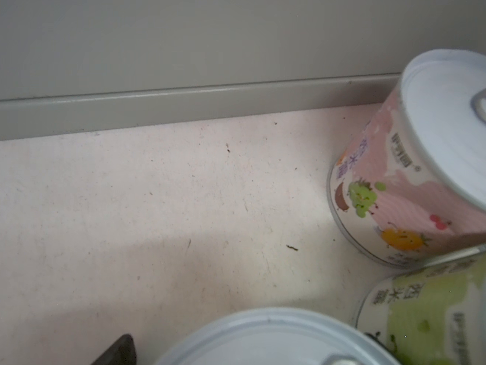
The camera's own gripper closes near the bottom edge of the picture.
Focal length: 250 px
Q1. How much reach is still needed along the approach axis to get level with the pink-labelled can, in inches? Leave out the unit.
A1. 0.8

Q2. Left or right of the claw is the pink-labelled can?
A2. right

Q3. in my own camera frame should I move up or down so I'm pointing straight at the pink-labelled can
A3. up

